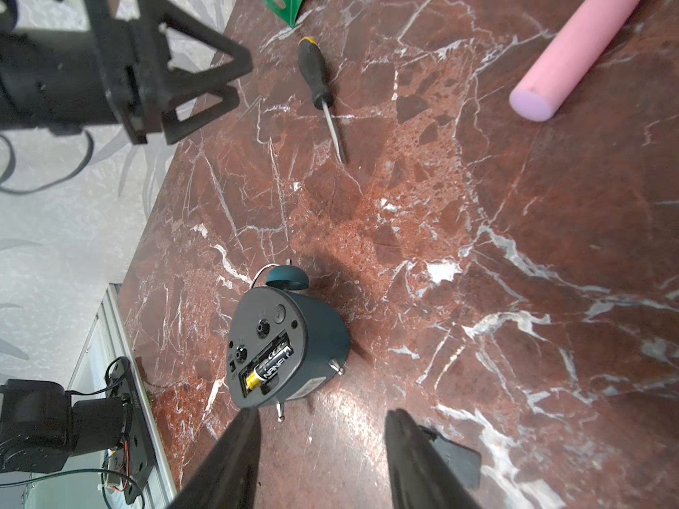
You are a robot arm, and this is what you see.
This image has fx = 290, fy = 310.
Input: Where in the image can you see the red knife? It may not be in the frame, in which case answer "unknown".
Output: unknown
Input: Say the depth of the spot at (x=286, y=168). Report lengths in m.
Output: 0.316 metres
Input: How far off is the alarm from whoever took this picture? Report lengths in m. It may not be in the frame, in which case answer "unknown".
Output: 0.186 metres
